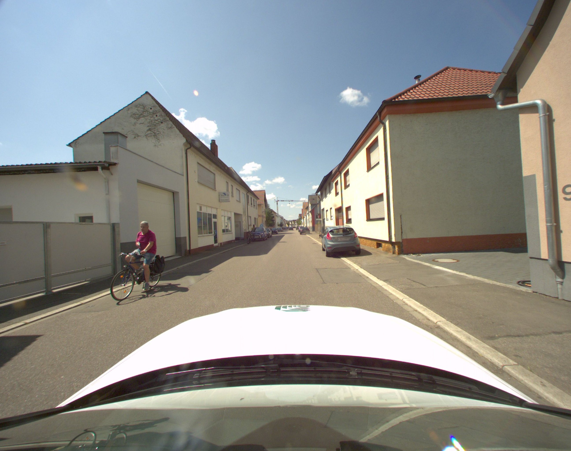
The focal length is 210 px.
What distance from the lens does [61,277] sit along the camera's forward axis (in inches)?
238

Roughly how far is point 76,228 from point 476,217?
1473cm

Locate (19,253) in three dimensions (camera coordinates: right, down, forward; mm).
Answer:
(-6535, 705, 5172)

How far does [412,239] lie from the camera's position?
30.2 ft

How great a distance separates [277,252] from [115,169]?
27.1 feet

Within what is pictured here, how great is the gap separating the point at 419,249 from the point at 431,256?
849mm

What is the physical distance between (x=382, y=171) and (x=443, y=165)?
238cm

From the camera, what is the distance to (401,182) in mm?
9265

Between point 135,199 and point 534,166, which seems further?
point 135,199

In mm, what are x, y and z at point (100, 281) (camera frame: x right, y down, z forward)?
(-6074, 1832, 6856)

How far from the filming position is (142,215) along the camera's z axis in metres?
9.69

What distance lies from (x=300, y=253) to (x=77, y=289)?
8837 mm

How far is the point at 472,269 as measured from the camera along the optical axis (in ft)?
19.8

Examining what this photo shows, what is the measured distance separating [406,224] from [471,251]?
279cm

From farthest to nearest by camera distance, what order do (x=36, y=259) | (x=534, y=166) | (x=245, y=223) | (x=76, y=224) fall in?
1. (x=245, y=223)
2. (x=76, y=224)
3. (x=36, y=259)
4. (x=534, y=166)

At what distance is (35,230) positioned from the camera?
5.50m

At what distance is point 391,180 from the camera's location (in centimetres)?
926

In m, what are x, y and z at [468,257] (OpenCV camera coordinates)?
(6.28, 1.17, 7.51)

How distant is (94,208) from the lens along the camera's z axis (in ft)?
26.3

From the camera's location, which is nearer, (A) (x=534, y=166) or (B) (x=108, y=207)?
(A) (x=534, y=166)

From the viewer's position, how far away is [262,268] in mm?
7795

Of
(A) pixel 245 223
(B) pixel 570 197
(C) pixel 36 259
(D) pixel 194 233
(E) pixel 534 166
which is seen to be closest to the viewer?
(B) pixel 570 197
